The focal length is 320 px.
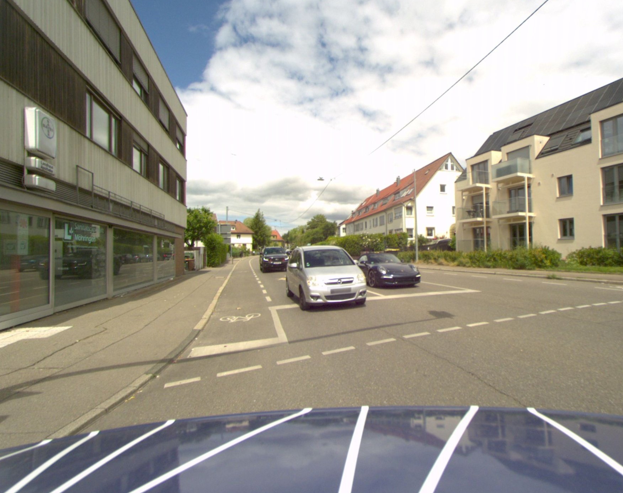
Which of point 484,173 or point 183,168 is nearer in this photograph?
point 183,168

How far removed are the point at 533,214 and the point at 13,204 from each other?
81.5 ft

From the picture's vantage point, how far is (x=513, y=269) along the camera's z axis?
661 inches

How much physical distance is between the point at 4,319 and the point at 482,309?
978cm

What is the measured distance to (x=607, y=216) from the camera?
1599 cm

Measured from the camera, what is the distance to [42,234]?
8.30 metres

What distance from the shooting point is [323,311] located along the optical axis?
840cm

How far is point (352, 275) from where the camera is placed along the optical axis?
807cm

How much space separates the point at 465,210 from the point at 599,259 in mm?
12613

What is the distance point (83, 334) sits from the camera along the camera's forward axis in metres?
7.30

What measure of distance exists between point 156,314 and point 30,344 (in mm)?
2746

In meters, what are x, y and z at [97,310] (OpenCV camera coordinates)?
(-5.70, 1.76, 10.13)

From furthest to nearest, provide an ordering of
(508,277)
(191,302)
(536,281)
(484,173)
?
(484,173)
(508,277)
(536,281)
(191,302)

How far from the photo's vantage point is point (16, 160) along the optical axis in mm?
7180

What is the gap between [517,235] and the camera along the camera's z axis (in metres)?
21.8

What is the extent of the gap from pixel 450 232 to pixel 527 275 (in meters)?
27.8

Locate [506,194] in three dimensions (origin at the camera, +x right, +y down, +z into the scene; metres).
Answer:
(15.09, -4.01, 22.58)

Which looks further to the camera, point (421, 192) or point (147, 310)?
point (421, 192)

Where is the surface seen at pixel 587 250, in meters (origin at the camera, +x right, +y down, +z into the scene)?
(15.34, 0.25, 15.52)

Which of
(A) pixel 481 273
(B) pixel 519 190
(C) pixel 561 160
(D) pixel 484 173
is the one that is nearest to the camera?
(A) pixel 481 273

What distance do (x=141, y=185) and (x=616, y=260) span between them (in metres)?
22.4

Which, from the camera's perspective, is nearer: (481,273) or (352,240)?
(481,273)

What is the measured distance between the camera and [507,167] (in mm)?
20894
